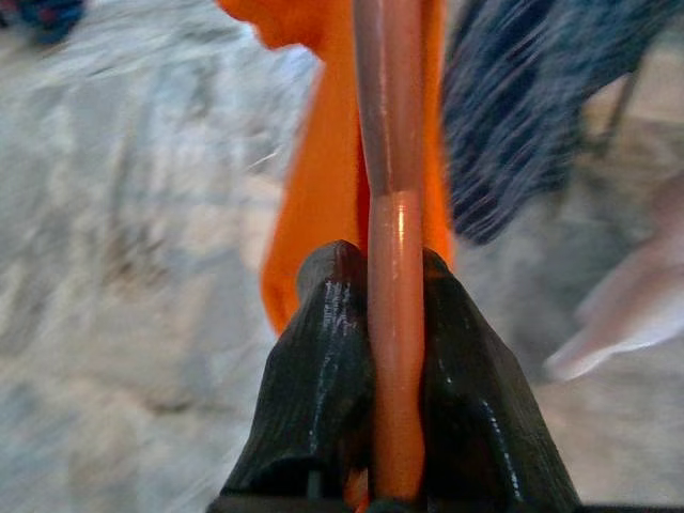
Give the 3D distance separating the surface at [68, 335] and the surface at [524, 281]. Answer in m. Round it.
~0.85 m

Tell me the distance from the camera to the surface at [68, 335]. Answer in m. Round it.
~0.81 m

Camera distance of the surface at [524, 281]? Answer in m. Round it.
~0.79 m

